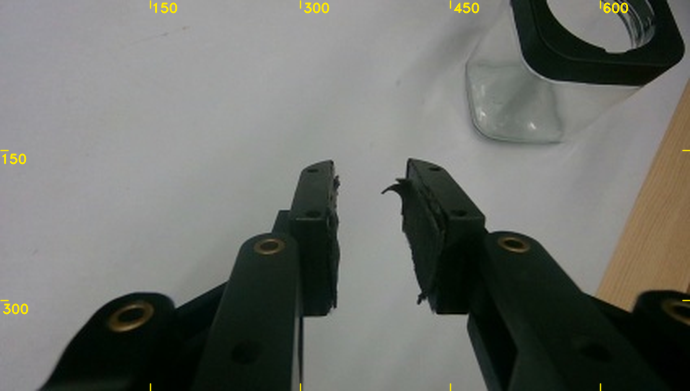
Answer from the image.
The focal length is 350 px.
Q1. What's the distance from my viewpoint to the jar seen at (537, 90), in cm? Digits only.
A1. 24.5

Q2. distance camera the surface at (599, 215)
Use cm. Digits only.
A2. 22.7

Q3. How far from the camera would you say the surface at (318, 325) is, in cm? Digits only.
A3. 18.7

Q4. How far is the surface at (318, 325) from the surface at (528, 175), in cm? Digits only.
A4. 16.4

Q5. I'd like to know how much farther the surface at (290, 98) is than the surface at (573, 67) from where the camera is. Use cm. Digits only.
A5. 7.1

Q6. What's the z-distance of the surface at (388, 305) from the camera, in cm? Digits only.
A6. 19.4

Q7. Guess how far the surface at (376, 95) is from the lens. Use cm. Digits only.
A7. 24.1

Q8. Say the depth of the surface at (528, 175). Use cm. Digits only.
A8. 23.2

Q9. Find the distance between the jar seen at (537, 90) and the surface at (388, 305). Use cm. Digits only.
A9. 18.1

